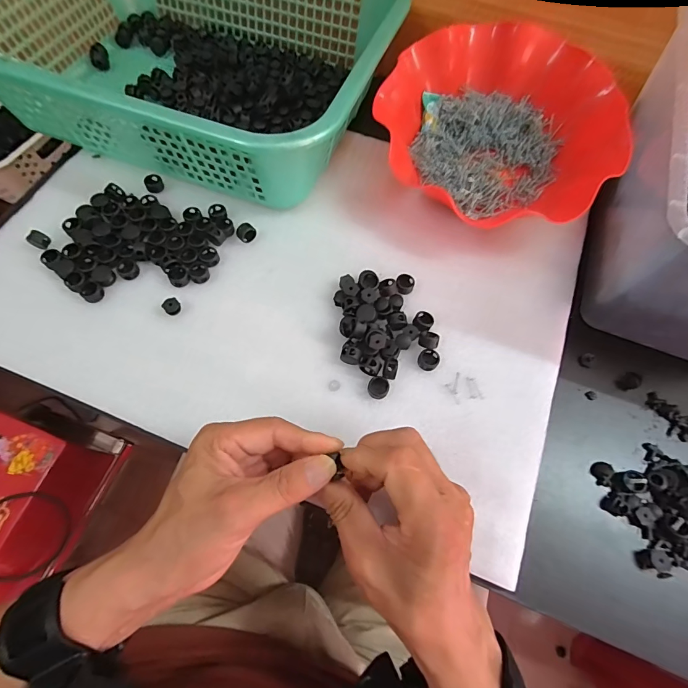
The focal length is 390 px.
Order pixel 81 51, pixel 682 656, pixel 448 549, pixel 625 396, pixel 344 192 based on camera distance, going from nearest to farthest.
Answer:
pixel 448 549, pixel 682 656, pixel 625 396, pixel 344 192, pixel 81 51

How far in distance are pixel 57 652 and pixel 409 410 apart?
26.0cm

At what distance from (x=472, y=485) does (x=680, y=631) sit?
170 millimetres

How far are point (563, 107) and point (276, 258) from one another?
0.334 m

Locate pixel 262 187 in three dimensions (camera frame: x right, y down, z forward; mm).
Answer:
(-74, -142, 354)

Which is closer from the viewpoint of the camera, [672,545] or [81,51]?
[672,545]

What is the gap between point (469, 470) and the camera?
299 millimetres

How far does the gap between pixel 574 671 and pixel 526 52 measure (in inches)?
45.75

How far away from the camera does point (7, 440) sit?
0.582m

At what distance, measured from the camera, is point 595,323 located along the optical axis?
352 mm

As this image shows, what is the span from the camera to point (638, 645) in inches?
10.53

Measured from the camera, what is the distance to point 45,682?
8.33 inches

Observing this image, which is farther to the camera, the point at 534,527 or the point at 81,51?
the point at 81,51

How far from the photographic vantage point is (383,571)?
8.36 inches

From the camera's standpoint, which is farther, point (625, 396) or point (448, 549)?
point (625, 396)

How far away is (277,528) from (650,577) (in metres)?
0.349

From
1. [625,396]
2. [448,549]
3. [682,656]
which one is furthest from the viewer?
[625,396]

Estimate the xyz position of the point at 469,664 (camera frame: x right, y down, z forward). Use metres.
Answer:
(0.070, 0.180, 0.218)

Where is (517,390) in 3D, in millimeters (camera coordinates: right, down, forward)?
(144, 39, 323)

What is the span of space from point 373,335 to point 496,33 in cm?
34.2

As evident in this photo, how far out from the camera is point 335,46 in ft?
1.545

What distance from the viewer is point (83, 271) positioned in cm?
34.4

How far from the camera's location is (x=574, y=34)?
47.2cm
